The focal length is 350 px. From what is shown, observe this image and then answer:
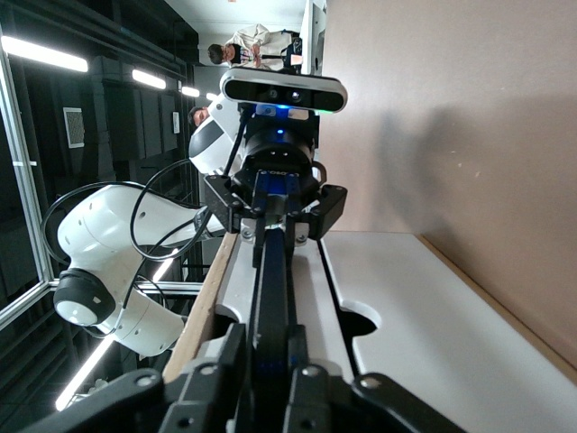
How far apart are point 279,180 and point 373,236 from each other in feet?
0.415

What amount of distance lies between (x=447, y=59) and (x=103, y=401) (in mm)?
367

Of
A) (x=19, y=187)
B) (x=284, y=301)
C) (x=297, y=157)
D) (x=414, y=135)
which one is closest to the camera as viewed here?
(x=284, y=301)

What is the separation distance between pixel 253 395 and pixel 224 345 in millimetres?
22

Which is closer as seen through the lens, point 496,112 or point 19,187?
point 496,112

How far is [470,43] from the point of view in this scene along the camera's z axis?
0.946 ft

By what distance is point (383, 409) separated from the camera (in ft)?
0.322

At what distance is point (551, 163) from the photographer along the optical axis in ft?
0.652

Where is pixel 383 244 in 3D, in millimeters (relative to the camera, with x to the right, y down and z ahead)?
(89, 26, 334)

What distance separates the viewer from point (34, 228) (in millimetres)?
1395

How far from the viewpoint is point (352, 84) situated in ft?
2.510

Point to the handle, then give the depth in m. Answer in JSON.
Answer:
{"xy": [270, 279], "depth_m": 0.180}

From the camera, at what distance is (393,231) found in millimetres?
474

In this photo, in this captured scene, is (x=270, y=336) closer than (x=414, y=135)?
Yes

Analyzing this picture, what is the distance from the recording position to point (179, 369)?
16.7cm

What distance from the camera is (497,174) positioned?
24.9 centimetres

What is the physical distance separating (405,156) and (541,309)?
0.865ft

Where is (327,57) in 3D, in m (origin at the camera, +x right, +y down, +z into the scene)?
(0.124, -0.544, 1.175)
